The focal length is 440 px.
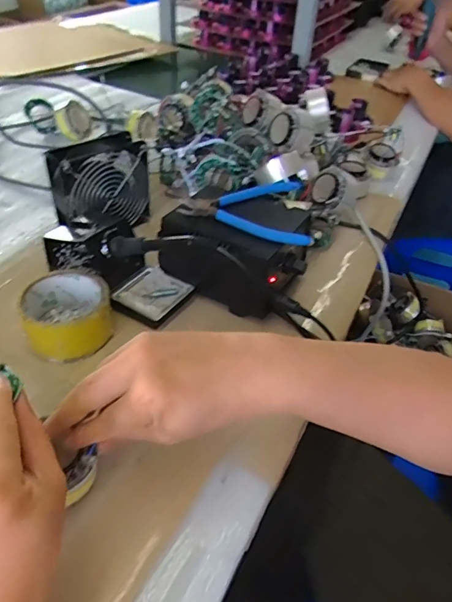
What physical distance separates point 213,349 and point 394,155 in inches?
24.33

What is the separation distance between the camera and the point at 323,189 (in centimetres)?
62.4

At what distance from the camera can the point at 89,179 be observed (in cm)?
51.8

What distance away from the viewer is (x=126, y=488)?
13.90 inches

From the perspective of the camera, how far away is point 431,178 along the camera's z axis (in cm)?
114.8

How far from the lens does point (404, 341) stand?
39.31 inches

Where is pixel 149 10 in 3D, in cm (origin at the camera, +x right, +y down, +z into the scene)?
(-24.6, -93.2, 141.7)

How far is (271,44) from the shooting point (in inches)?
53.30

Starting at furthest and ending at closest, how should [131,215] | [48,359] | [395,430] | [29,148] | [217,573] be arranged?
[29,148]
[131,215]
[48,359]
[395,430]
[217,573]

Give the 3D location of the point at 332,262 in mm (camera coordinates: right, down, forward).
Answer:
(143, -52, 597)

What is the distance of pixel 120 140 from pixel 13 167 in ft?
0.907

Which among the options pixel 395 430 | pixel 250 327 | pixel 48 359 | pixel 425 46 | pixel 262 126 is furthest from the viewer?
pixel 425 46

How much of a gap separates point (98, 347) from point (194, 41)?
134.4 cm

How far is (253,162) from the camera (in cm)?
57.0

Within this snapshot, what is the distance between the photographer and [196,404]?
28.3 cm

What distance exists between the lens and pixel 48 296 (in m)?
0.467

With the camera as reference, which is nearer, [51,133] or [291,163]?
[291,163]

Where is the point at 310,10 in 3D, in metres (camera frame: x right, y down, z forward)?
(0.215, -0.744, 1.131)

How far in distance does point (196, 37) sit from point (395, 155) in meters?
0.982

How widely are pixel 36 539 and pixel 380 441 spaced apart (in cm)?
25.3

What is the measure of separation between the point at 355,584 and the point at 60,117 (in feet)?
2.727

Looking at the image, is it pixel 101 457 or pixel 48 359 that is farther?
pixel 48 359

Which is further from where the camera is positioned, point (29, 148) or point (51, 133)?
point (51, 133)
